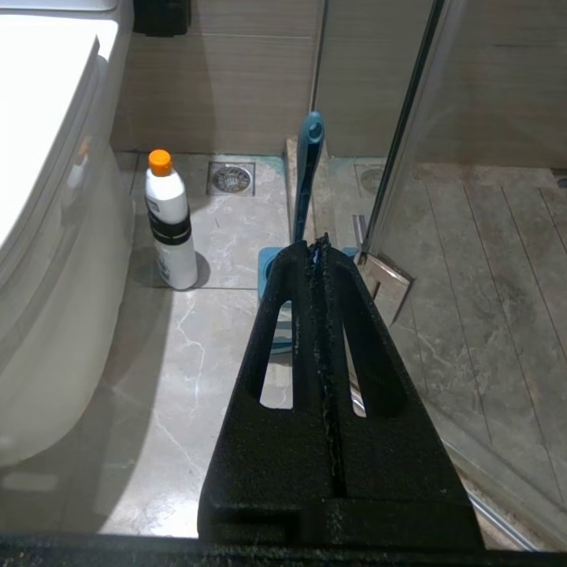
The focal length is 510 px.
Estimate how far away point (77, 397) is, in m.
0.732
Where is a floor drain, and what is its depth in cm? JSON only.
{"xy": [230, 179], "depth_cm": 106.8}
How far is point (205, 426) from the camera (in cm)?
75.1
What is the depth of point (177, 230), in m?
0.783
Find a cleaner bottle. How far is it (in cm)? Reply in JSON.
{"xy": [163, 183], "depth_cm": 72.4}
